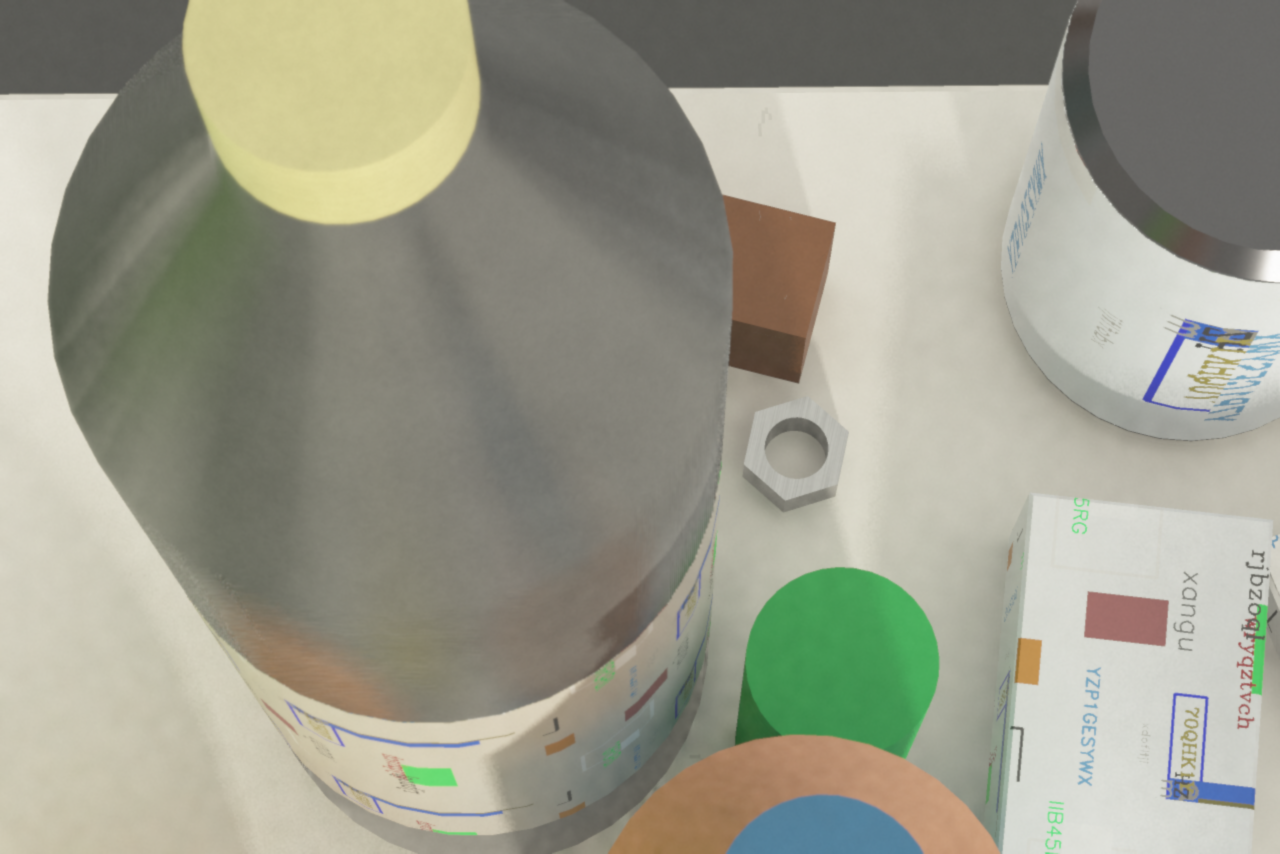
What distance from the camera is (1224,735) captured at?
0.58m

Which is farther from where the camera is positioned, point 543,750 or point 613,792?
point 613,792

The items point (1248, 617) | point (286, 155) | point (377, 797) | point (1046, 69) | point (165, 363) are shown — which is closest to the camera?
point (286, 155)

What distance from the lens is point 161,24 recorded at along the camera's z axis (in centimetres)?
135.9

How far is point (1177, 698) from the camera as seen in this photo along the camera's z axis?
0.58 meters

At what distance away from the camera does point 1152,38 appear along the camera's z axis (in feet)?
1.77

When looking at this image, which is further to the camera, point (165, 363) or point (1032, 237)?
point (1032, 237)

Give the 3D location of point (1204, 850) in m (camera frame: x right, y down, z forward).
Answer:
(0.104, 0.078, 0.574)

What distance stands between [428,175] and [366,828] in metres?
0.30

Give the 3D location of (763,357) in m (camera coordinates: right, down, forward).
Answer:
(0.025, -0.014, 0.627)

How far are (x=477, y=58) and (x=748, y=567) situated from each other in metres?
0.29

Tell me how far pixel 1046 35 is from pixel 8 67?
45.1cm

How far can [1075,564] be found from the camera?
588 millimetres

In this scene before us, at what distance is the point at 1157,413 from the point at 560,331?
10.69 inches

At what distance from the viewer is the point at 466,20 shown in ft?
1.06

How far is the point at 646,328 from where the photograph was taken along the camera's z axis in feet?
1.25

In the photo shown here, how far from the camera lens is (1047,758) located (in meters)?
0.58

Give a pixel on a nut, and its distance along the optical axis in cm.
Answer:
(801, 421), 62.8 cm

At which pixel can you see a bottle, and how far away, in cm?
[417,393], 36.0 cm
